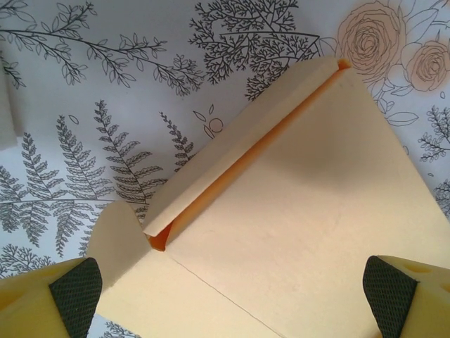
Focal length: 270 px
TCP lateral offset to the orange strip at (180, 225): left by 0.019 m
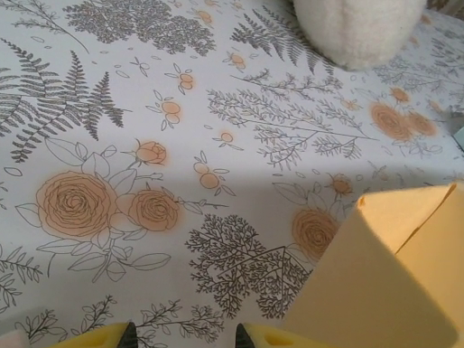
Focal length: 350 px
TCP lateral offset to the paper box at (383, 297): right by 0.051 m
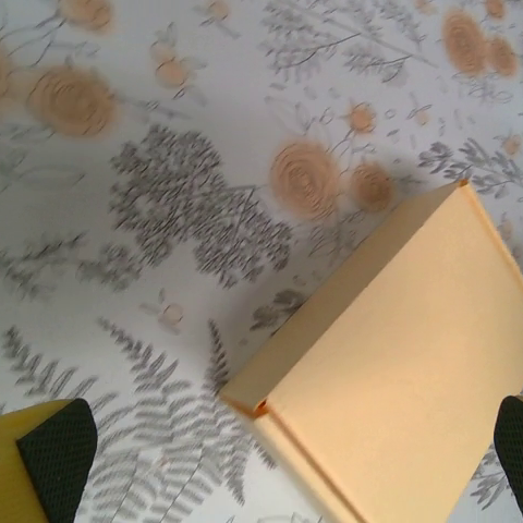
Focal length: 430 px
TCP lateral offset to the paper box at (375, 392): right by 0.032 m
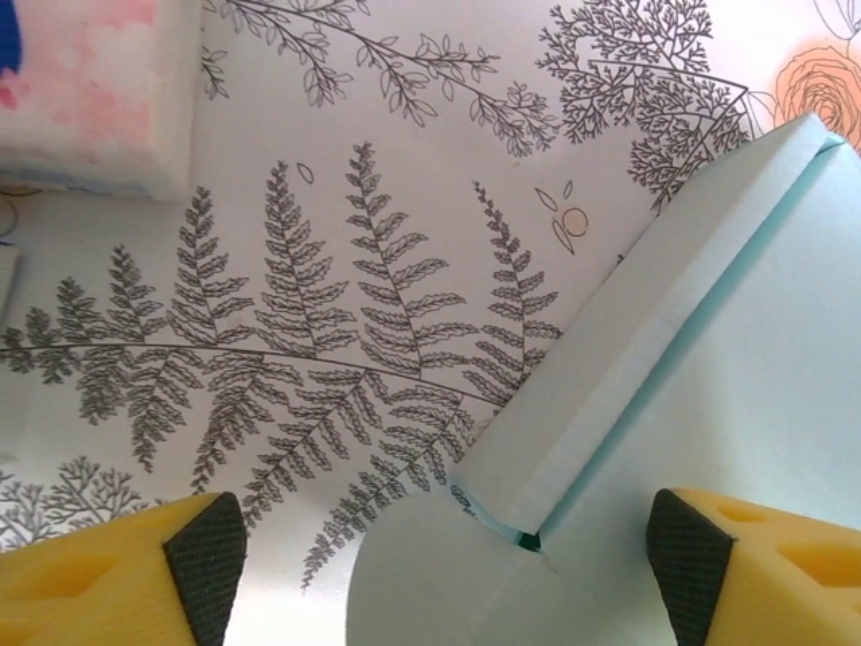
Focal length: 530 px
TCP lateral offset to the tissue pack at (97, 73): left by 0.057 m
